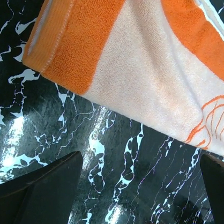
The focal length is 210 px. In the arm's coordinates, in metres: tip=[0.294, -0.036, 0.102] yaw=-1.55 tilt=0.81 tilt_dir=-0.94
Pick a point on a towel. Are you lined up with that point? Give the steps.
Towel: pixel (148, 86)
Going straight down, the gripper lands at: (82, 119)
Error right in the image ≈ 0.072 m
Error up in the image ≈ 0.029 m
Image right, in the arm's axes = (cos(yaw), sin(yaw)) = (cos(-1.55), sin(-1.55)) = (0.021, -1.000)
Image up, in the arm's axes = (-sin(yaw), cos(yaw)) = (1.000, 0.021)
Move = error right × image right + error up × image up = 0.072 × (0.021, -1.000) + 0.029 × (1.000, 0.021) = (0.031, -0.071) m
Target = tip + move = (0.294, -0.036) + (0.031, -0.071) = (0.325, -0.107) m
Distance to move = √(0.031² + (-0.071)²) = 0.077 m
Lined up (within 0.02 m)? 0.077 ≥ 0.02, so no
